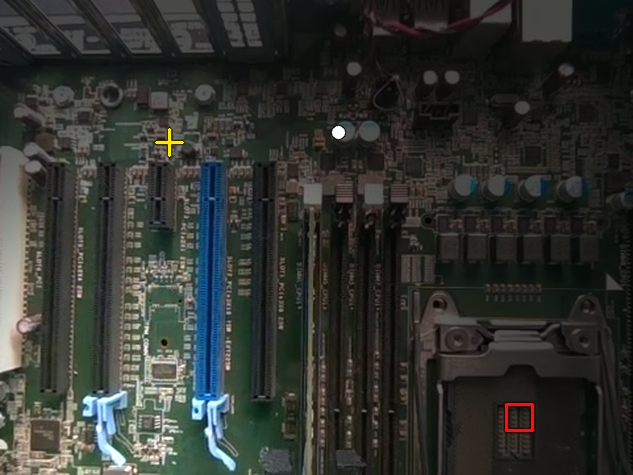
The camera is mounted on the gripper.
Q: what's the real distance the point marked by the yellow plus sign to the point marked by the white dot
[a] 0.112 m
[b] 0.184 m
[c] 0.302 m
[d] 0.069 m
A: d
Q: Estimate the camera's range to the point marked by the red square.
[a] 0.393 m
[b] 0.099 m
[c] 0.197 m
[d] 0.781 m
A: c
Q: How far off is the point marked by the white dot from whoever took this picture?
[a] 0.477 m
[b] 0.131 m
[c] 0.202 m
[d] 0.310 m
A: c
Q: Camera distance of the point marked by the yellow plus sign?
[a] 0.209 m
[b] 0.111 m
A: a
